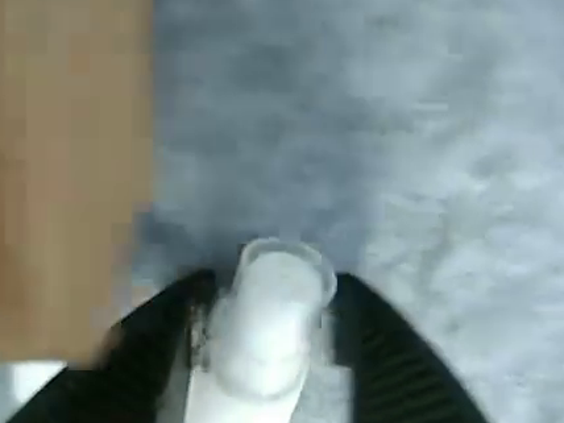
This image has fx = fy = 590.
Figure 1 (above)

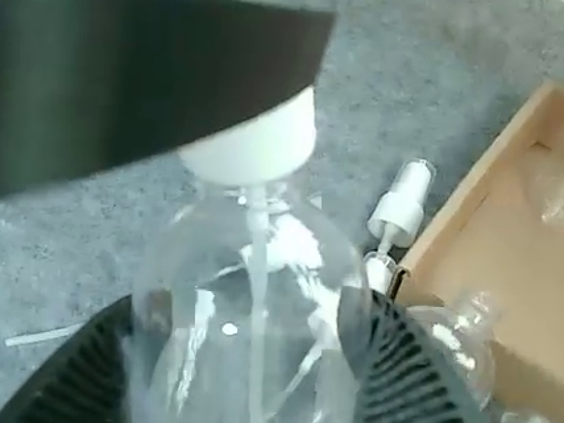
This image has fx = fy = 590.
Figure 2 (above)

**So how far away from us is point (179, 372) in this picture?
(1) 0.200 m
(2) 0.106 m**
(2)

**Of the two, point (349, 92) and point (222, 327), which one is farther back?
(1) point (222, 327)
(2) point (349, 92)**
(2)

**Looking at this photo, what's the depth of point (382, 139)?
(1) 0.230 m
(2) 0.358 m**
(2)

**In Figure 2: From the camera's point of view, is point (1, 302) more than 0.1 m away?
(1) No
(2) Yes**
(2)

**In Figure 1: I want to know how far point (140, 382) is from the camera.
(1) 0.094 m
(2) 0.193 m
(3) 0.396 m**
(1)

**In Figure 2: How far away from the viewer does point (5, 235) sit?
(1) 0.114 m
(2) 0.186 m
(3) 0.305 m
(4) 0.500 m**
(3)

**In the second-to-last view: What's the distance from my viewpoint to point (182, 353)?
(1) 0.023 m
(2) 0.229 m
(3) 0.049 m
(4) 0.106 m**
(4)

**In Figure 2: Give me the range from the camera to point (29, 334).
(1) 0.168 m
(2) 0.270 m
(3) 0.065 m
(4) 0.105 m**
(2)

